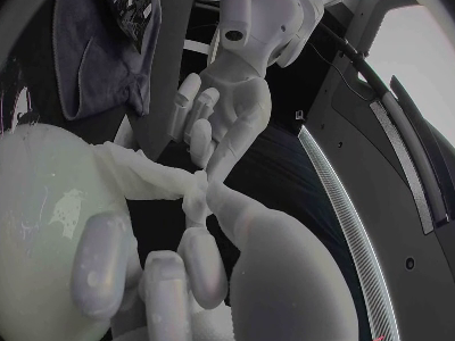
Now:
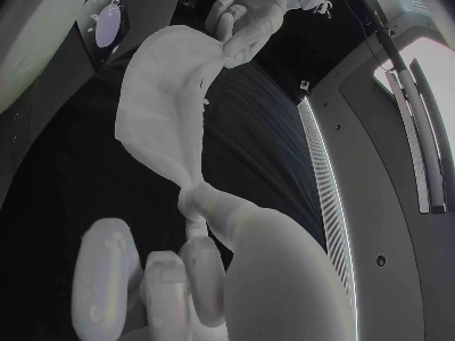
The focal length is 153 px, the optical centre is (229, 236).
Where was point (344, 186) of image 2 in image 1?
[359, 201]
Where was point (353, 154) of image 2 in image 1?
[360, 165]
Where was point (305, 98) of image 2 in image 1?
[303, 126]
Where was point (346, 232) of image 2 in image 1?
[370, 245]
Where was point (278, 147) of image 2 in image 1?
[290, 190]
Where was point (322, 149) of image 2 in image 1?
[330, 172]
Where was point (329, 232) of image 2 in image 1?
[354, 252]
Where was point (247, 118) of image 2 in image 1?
[256, 176]
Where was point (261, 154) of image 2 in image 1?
[276, 206]
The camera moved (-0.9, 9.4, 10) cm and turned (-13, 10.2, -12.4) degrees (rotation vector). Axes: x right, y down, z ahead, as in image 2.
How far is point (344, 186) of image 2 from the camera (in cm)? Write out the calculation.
Same point in image 1: (359, 201)
Lens distortion: too large to triangulate
Estimated depth ≈ 125.6 cm
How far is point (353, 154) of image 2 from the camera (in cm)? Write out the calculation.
Same point in image 1: (360, 165)
Lens distortion: too large to triangulate
Estimated depth ≈ 120.1 cm
